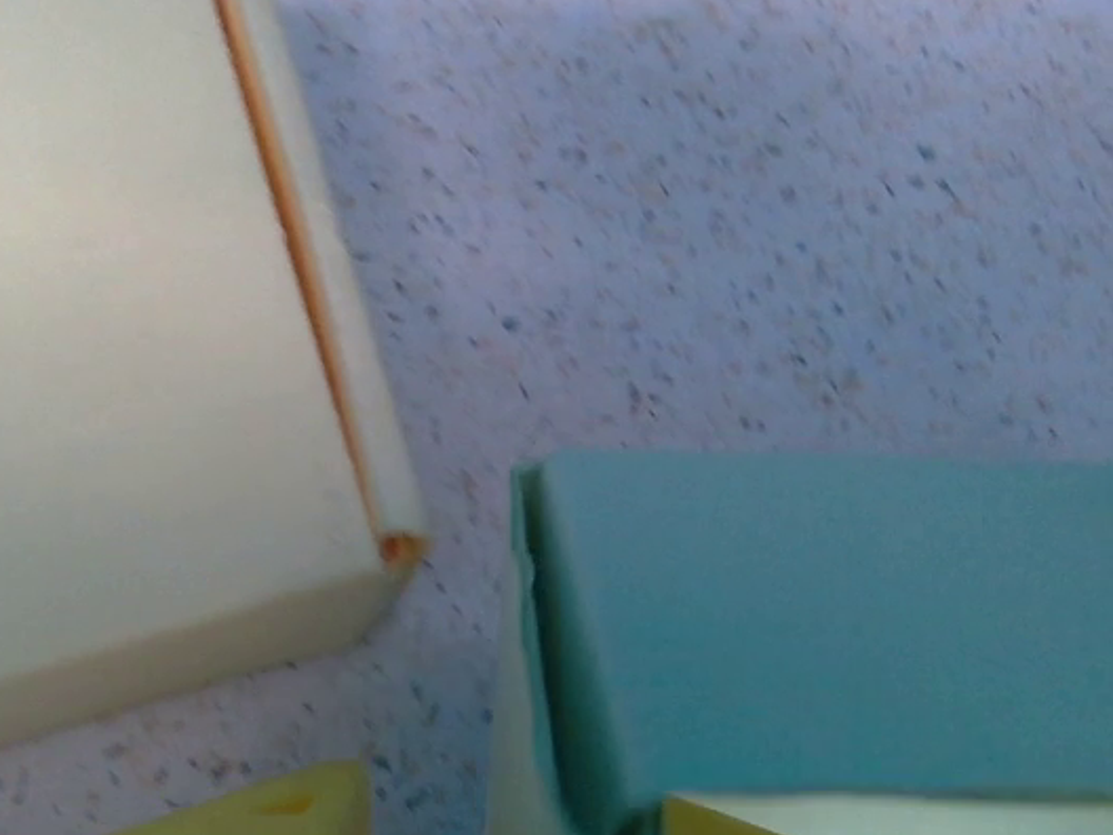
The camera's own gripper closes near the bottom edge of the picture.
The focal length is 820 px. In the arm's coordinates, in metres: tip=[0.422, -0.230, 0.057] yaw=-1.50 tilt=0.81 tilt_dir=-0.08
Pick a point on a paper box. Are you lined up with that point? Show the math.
Paper box: at (89, 460)
Going straight down, the gripper lands at: (413, 797)
Offset right in the image ≈ -0.045 m
Offset up in the image ≈ 0.039 m
Image right, in the arm's axes = (cos(yaw), sin(yaw)) = (cos(-1.50), sin(-1.50)) = (0.071, -0.997)
Image up, in the arm's axes = (-sin(yaw), cos(yaw)) = (0.997, 0.071)
Move = offset right * image right + offset up * image up = -0.045 * (0.071, -0.997) + 0.039 * (0.997, 0.071) = (0.036, 0.048) m
New position = tip + move = (0.422, -0.230) + (0.036, 0.048) = (0.458, -0.182) m
Distance to move = sqrt(0.036^2 + 0.048^2) = 0.060 m
Lined up (within 0.02 m)? 0.060 >= 0.02, so no
